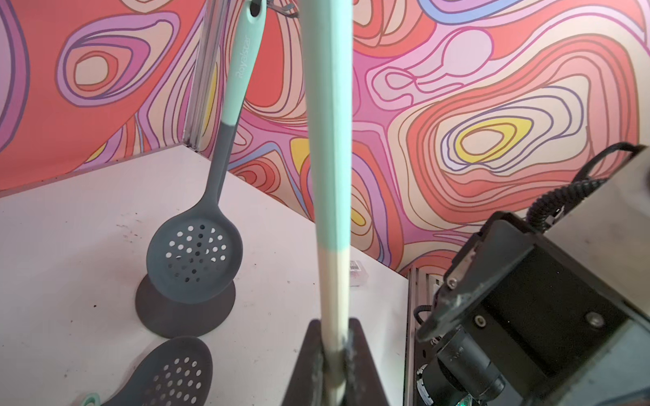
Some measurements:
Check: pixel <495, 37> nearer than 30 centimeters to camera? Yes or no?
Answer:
No.
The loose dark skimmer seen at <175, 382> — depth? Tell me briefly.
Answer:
Close to 33.0 centimeters.
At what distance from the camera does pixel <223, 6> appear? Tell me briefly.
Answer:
Close to 65.9 centimeters.
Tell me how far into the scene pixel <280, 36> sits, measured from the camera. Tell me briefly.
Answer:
It's 65.2 centimeters away.
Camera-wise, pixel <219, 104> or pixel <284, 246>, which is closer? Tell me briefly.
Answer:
The nearer one is pixel <284, 246>.
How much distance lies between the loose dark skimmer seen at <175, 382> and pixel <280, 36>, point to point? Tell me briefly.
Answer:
Roughly 66.7 centimeters in a straight line.
